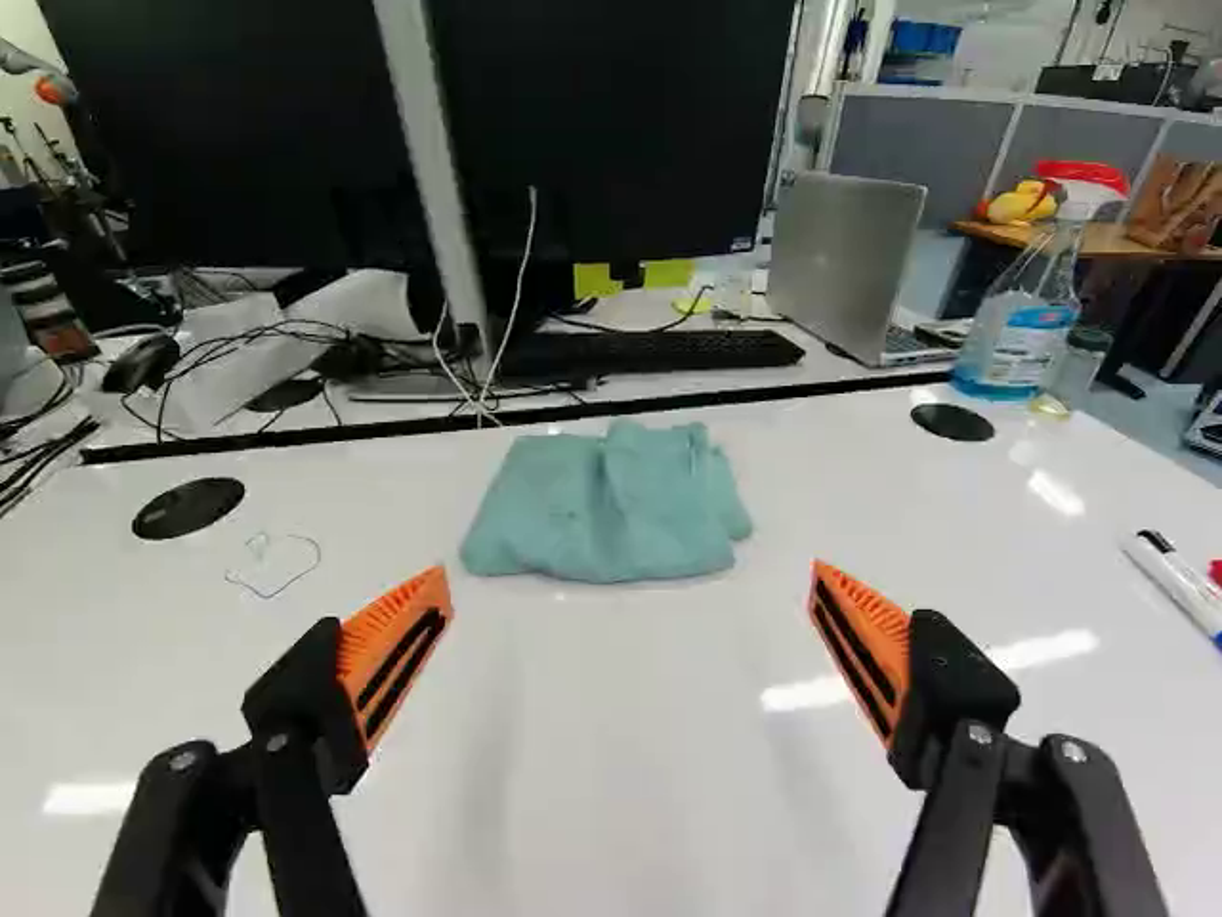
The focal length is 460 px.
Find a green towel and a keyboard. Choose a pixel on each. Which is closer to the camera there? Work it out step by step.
Green towel: pixel (631, 505), depth ≈ 39.5 cm
Keyboard: pixel (548, 354), depth ≈ 62.8 cm
Compare the depths: 39.5 < 62.8
Answer: green towel
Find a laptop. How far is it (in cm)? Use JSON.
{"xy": [842, 237], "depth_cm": 66.1}
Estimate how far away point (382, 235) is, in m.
0.57
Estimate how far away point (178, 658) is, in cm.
29.8
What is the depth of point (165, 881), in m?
0.08
